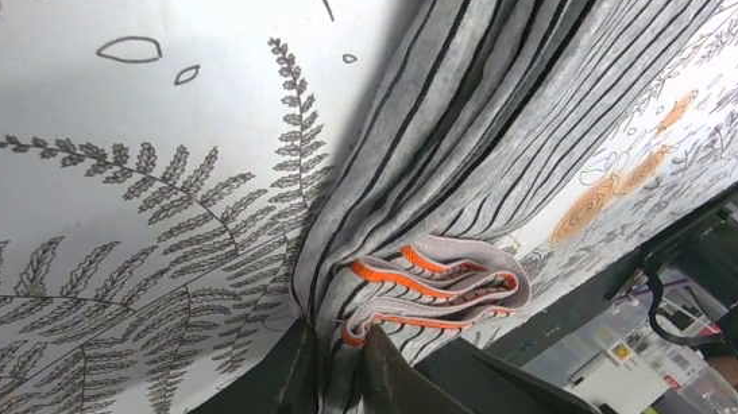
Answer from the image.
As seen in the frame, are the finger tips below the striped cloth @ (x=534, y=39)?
Yes.
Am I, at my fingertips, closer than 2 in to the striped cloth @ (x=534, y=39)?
No.
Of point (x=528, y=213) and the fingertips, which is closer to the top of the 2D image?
Point (x=528, y=213).
